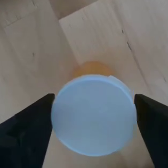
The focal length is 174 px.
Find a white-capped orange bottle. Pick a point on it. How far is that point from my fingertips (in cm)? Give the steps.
Where the fingertips would meet: pixel (98, 101), depth ≈ 10.9 cm
White-capped orange bottle: pixel (93, 114), depth ≈ 9.1 cm
Forward = object depth - fingertip depth = 9.1 - 10.9 = -1.8 cm
Right of the fingertips ≈ -0.4 cm
Down from the fingertips ≈ 0.4 cm
Total distance = √(forward² + right² + down²) = √((-1.8)² + (-0.4)² + 0.4²) = 1.9 cm
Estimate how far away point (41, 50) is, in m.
0.155
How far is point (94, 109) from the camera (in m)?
0.090
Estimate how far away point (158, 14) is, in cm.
14.1
